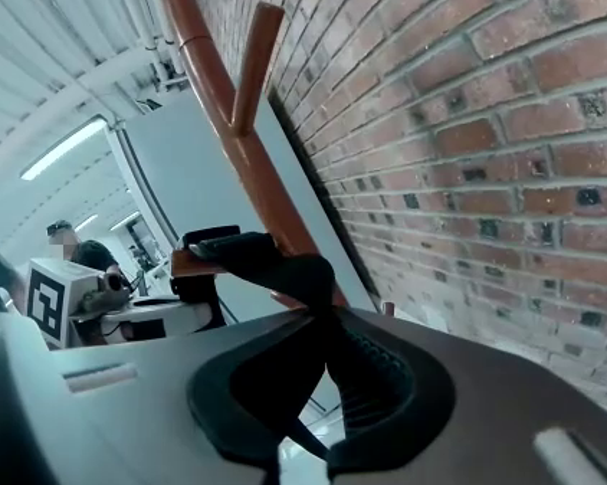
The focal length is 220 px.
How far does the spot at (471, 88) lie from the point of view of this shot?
198 mm

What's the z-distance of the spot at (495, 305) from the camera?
395 mm

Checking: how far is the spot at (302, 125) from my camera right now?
714 mm

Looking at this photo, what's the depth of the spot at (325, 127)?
592 mm

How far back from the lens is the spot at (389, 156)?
438 mm

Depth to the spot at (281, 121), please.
856 mm

